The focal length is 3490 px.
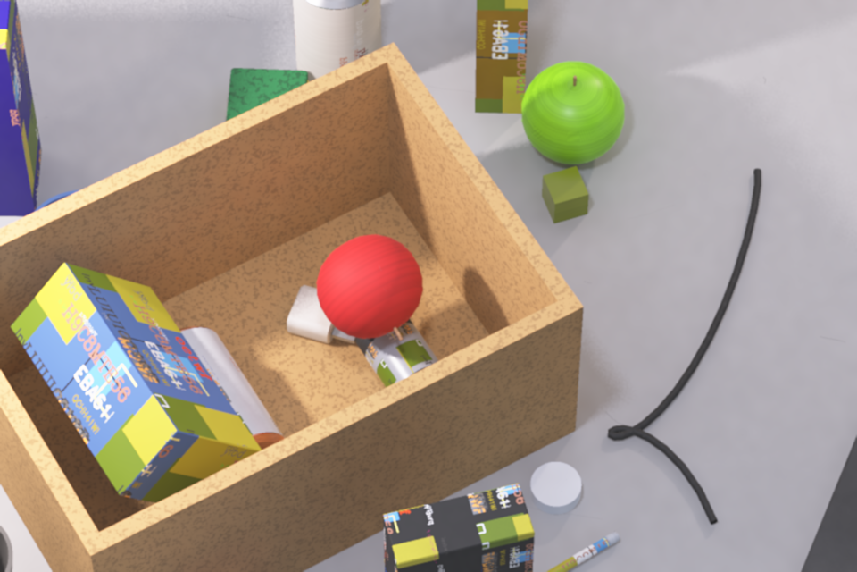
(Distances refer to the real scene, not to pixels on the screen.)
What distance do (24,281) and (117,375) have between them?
0.444 feet

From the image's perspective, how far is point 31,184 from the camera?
2.611 metres

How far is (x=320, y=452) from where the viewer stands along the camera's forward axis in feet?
7.719

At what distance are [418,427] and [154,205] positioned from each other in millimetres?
258

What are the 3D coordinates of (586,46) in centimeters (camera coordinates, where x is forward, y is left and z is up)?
(272.3, -12.3, 18.6)

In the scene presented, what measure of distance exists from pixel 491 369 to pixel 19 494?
0.348 metres

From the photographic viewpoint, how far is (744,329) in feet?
8.478

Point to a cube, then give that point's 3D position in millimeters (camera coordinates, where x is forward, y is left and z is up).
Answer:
(565, 195), at (2616, -103, 68)

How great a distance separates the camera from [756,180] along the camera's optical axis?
264.8 cm

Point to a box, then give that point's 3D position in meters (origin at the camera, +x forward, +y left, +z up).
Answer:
(131, 383), at (2.370, 0.201, -0.066)

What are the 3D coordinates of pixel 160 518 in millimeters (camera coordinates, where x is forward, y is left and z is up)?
(2307, 177, -154)

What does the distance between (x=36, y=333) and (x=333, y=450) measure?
9.20 inches

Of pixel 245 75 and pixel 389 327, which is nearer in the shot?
pixel 389 327

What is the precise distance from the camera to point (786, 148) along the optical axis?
267.1 cm

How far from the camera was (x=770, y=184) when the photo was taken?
2653 millimetres

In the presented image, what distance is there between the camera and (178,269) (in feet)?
8.432

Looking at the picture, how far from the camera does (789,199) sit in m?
2.646
